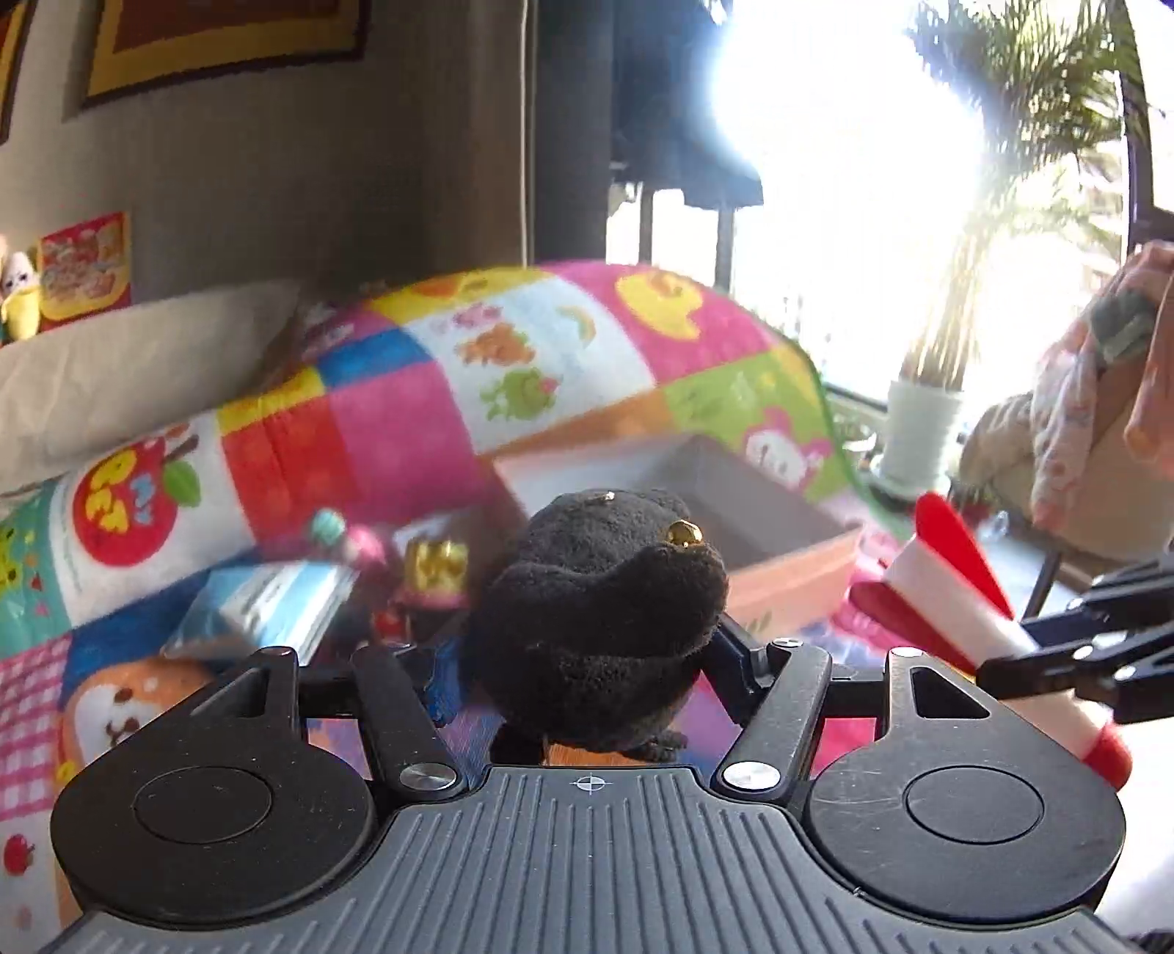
**Based on real dimensions, which is larger, the small gold figurine at 434,564 or the white pot at 923,415?**
white pot

**quick one: does the small dark figurine at 605,667 move right or left to get to the pink cardboard box at 789,558?**
right

**Which way across the photo must the white pot at 923,415 be dragged so that it reaches the small gold figurine at 434,564? Answer right or left.**
left

**The small gold figurine at 434,564 doesn't move. Which direction in the frame, up or down, does the white pot at 923,415 have to travel to reach it?**
down

**From the camera's viewpoint, does the pink cardboard box at 789,558 sit closer or farther than the small dark figurine at 605,667?**
farther

**Looking at the small dark figurine at 605,667, would the white pot at 923,415 have to come closer to the camera or go farther from it to end up there?**
closer

